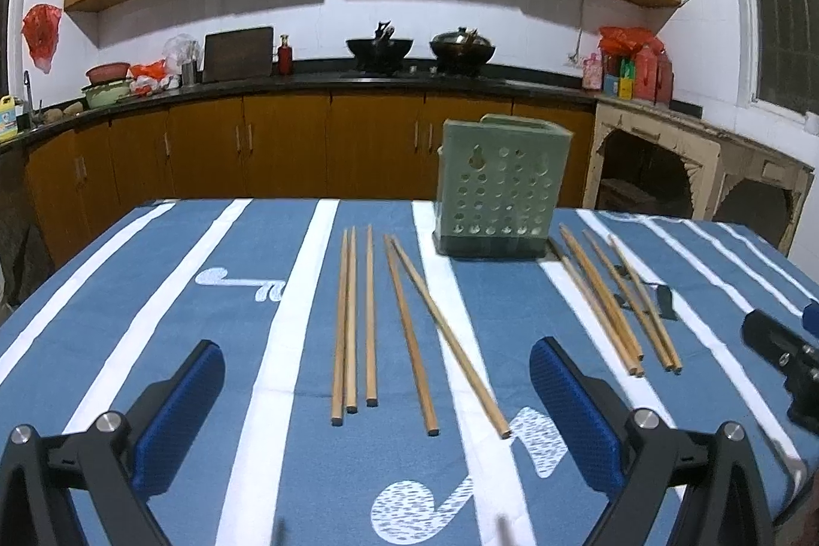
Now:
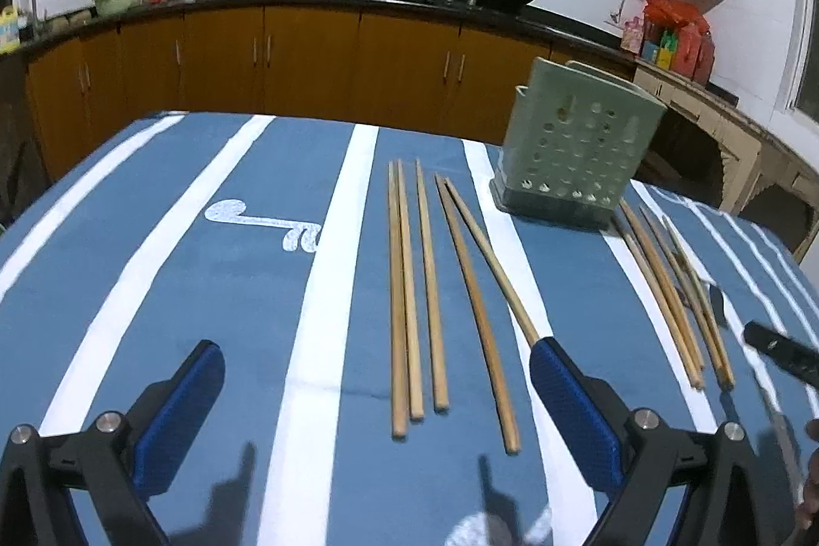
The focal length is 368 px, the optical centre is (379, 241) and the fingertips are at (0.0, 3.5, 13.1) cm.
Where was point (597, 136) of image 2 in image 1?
[511, 176]
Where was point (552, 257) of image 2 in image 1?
[485, 287]
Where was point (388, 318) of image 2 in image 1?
[333, 343]
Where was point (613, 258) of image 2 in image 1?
[547, 280]
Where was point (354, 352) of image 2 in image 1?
[306, 369]
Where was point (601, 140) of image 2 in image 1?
[516, 178]
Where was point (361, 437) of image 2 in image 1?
[308, 424]
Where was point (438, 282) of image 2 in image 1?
[376, 315]
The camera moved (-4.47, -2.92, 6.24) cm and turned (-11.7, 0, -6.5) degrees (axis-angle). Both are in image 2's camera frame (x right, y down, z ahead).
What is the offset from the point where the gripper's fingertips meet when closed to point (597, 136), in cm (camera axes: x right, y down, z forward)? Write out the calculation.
Same point in image 1: (511, 176)
Lens distortion: too large to triangulate
Depth ≈ 26.5 cm
Right of the camera ≈ 18.5 cm
Down from the camera ≈ -8.9 cm
Offset = (right, down, depth) - fingertips = (18.5, -8.9, 26.5) - (0.0, 3.5, 13.1) = (18.5, -12.4, 13.4) cm
Would closing now pinch that exact spot? no
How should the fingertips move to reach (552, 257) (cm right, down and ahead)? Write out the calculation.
Same point in image 1: (485, 287)
Lens distortion: too large to triangulate
Depth ≈ 27.9 cm
Right of the camera ≈ 14.2 cm
Down from the camera ≈ 1.3 cm
Offset = (right, down, depth) - fingertips = (14.2, 1.3, 27.9) - (0.0, 3.5, 13.1) = (14.2, -2.2, 14.8) cm
Would closing now pinch that exact spot? no
